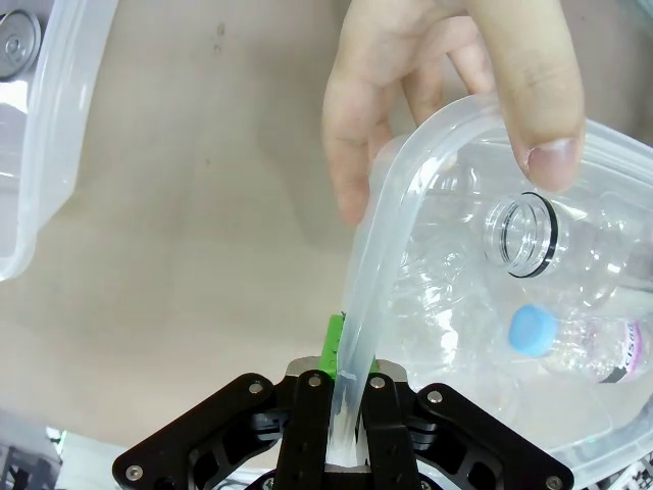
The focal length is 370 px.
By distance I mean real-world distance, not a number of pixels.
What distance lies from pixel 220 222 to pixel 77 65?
0.16 metres

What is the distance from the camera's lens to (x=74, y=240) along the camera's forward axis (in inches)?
9.73

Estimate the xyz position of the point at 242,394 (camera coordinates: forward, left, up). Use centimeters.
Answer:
(10.1, 2.5, -4.2)

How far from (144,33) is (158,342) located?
9.72 inches

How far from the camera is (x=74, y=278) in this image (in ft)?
0.85

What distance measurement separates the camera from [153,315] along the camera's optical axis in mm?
282

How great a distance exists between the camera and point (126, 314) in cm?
27.8

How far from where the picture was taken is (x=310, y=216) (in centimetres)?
26.8

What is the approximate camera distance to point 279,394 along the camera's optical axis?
10.7 cm

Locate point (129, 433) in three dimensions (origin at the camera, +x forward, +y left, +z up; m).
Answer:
(0.335, 0.219, -0.203)

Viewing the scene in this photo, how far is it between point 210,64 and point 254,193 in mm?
95

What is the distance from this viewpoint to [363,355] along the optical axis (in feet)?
0.39

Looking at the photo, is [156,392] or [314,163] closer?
[314,163]

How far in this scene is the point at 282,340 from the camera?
0.31 metres

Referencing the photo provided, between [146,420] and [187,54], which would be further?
[146,420]

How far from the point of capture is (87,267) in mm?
258

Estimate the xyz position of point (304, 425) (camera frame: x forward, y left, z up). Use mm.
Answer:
(90, 6, -46)

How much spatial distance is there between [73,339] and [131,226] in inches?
5.42

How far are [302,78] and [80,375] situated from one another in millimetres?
339

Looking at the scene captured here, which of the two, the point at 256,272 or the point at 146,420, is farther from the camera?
the point at 146,420

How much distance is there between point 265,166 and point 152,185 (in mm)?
83
